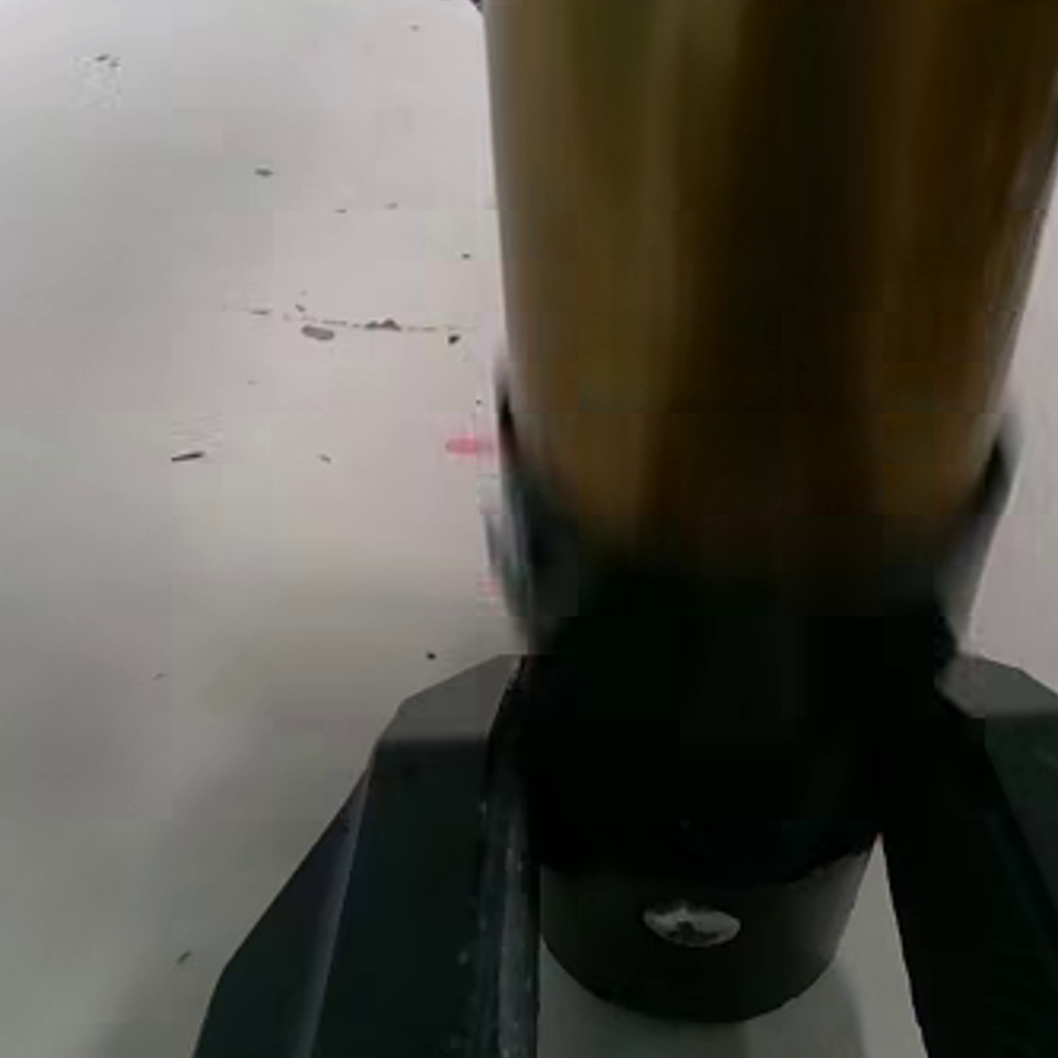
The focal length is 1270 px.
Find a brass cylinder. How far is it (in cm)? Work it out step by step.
Location: (710, 424)
Opposite edges: (500, 192), (1046, 192)
Apparent span = 1046 - 500 = 546 px
Real span: about 2.7 cm
Depth = focal length * real span / apparent span = 1270 * 2.7 / 546 = 6.3 cm
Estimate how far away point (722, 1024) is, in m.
0.097
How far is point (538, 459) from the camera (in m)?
0.070
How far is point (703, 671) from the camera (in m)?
0.076
